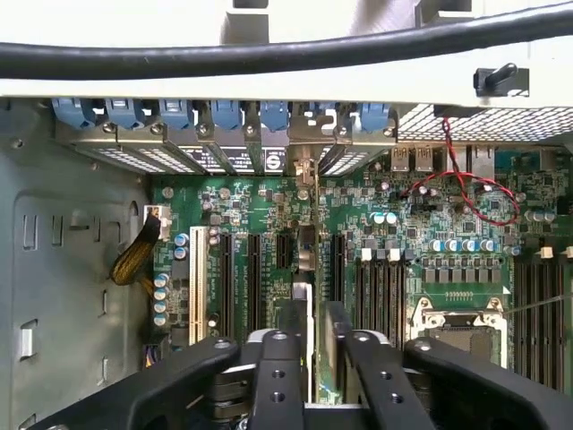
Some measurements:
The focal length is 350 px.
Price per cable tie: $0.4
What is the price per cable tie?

$0.4

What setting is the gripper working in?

Inside an open computer case

What distance is the spot at pixel x=178, y=210 from the camera at? Report lengths in millimetres. Format: JSON

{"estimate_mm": 261}

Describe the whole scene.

The inside of an open computer case is seen from above, with a green motherboard full of slots and small components. A thick black cable crosses the top, a thin red wire loops over the board, and a row of blue clips runs along the edge of the case. The dark fingers of a gripper reach in from the bottom.

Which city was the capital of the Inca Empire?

Cusco was the capital of the Inca Empire.

In this picture, how far from the camera is the CPU socket located at x=457, y=326? Report lengths in millimetres. Format: JSON

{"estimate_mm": 266}

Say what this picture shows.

A black gripper reaches over a green circuit board inside an open metal computer case.

